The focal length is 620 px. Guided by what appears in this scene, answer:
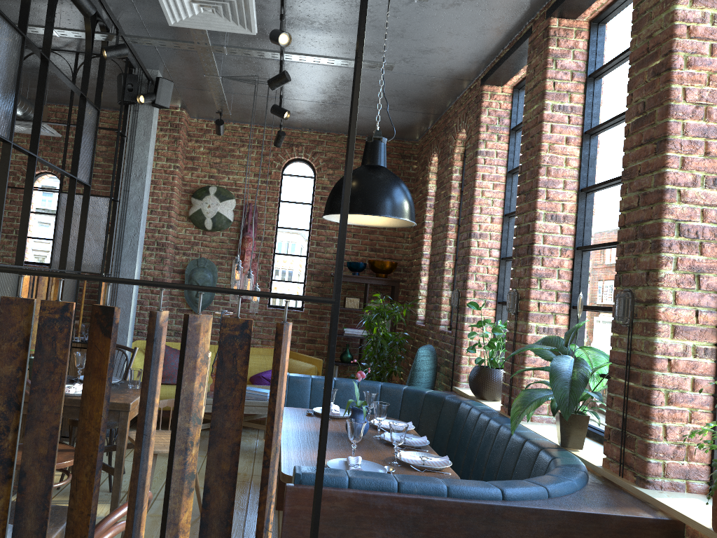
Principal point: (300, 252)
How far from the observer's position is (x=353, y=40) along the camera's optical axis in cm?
459

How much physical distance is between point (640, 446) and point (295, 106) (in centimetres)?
475

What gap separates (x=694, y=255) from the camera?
2.39m

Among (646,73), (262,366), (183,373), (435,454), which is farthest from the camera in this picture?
(262,366)

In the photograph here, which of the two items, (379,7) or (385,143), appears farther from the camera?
(379,7)

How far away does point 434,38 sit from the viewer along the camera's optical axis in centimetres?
442

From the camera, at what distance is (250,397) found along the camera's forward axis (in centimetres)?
521

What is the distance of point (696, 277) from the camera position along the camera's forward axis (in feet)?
7.83

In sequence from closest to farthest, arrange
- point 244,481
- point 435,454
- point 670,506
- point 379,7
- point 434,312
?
point 670,506
point 435,454
point 379,7
point 244,481
point 434,312

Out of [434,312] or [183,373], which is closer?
[183,373]

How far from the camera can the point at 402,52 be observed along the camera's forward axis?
4720mm

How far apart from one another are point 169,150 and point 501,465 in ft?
16.0

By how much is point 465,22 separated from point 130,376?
318 cm

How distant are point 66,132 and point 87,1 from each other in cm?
194

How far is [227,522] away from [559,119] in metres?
3.28

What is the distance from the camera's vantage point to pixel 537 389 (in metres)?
2.95

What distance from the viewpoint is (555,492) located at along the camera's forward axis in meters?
2.22

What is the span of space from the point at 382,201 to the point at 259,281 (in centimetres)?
401

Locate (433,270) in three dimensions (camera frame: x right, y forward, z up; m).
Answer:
(1.27, 5.87, -0.17)

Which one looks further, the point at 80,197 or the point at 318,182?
the point at 318,182

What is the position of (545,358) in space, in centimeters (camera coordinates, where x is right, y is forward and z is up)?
(123, 309, -53)

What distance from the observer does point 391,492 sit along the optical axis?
2093mm

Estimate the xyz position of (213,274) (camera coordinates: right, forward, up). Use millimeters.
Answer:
(-973, 6983, -247)
